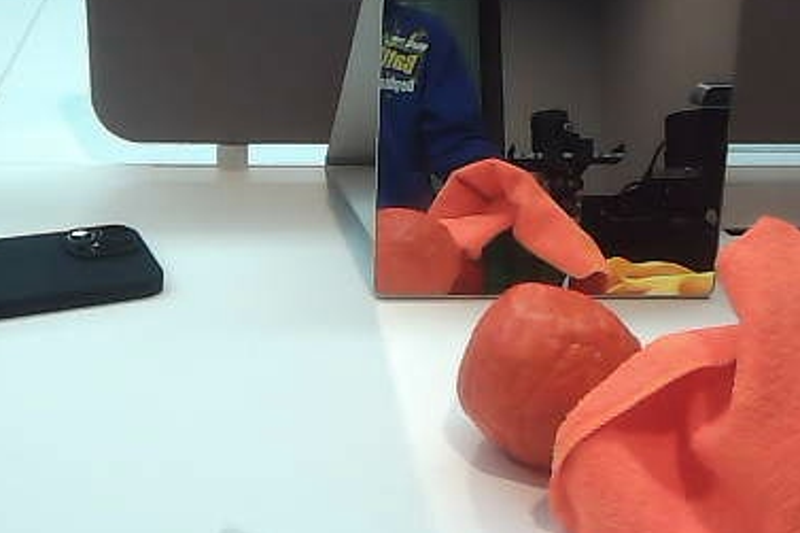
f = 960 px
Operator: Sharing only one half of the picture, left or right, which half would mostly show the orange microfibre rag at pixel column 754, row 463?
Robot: right
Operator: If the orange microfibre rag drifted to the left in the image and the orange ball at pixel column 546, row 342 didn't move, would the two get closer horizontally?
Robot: yes
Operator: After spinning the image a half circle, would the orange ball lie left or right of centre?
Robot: left
